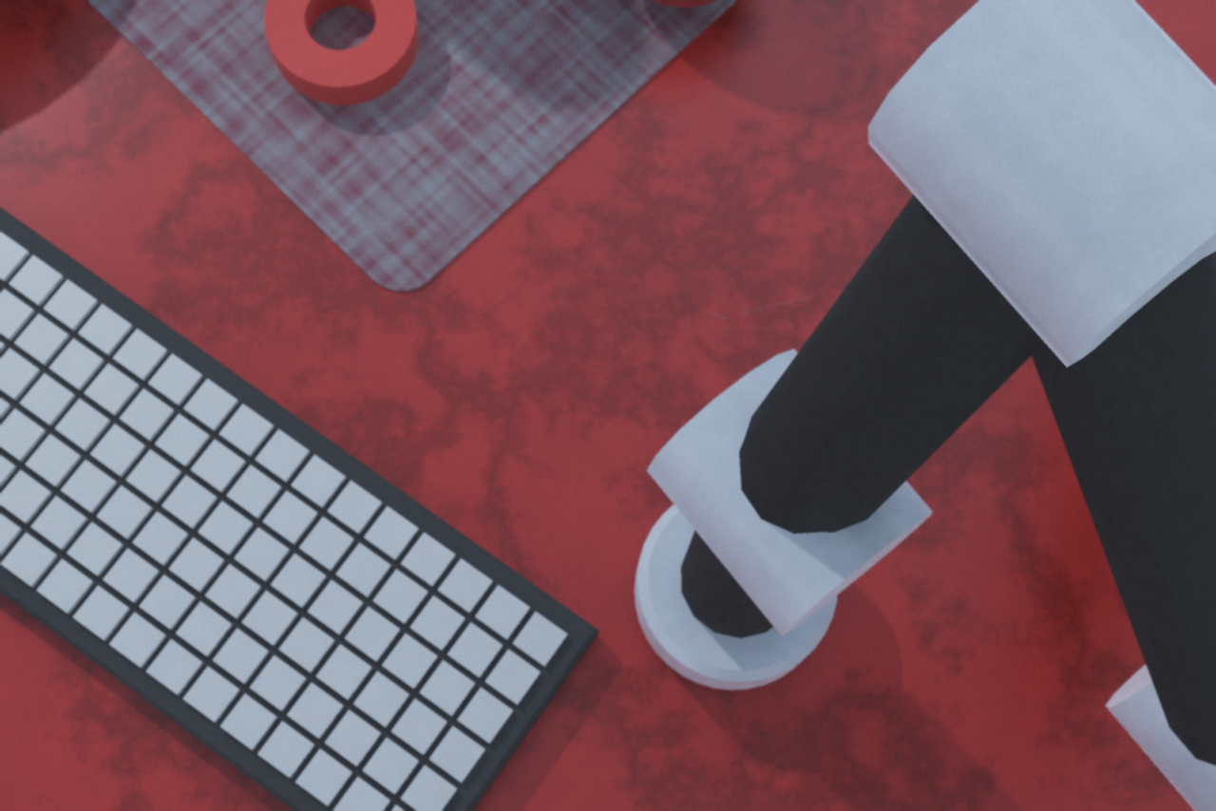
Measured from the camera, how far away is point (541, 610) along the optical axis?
0.741 metres

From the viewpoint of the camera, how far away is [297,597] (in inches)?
29.00

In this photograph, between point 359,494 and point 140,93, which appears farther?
point 140,93

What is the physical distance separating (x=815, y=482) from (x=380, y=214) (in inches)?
13.61

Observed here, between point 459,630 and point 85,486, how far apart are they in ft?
0.546

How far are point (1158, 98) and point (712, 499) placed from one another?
224mm

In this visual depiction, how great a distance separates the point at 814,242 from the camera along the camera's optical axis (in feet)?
2.637

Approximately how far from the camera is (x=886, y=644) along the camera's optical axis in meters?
0.756

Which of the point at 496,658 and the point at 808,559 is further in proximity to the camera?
the point at 496,658

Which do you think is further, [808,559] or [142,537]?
[142,537]

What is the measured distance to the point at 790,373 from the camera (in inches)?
19.98

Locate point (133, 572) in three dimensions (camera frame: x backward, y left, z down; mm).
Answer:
(-737, 195, 68)

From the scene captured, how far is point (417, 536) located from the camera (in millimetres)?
748

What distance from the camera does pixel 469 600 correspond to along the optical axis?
0.739 metres

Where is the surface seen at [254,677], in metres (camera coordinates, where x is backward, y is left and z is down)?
(-0.730, 0.144, 0.111)

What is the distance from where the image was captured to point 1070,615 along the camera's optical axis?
2.499 feet

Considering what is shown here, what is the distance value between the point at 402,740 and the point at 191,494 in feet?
0.443
